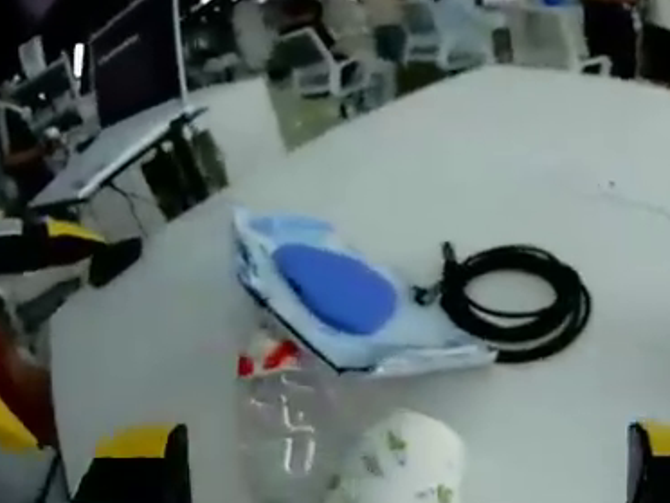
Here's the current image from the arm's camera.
(1) how far away is the blue packet at (343,298) from the spot at pixel (155,127)
A rough figure will do.
Solution: Approx. 47 centimetres.
(2) Work out how far the spot at pixel (494,229) is from the camera's viewpoint. A rough figure will do.
Solution: Approx. 33 centimetres.
(3) Could you estimate how far the blue packet at (343,298) is from the camera? A rough figure will do.
Solution: Approx. 24 centimetres.
(4) Which one is deeper in the image, the spot at pixel (602,377) or the spot at pixel (260,155)?
Solution: The spot at pixel (260,155).
(5) How far off is the spot at pixel (494,229) from the spot at pixel (602,377)? A rough figure will do.
Solution: Approx. 18 centimetres.
(6) Tell me the distance from the viewpoint to the spot at pixel (155,127). A rough figure will do.
Solution: Approx. 53 centimetres.
(7) Depth-wise, which is further back, the spot at pixel (310,54) or the spot at pixel (660,296)?
Solution: The spot at pixel (310,54).
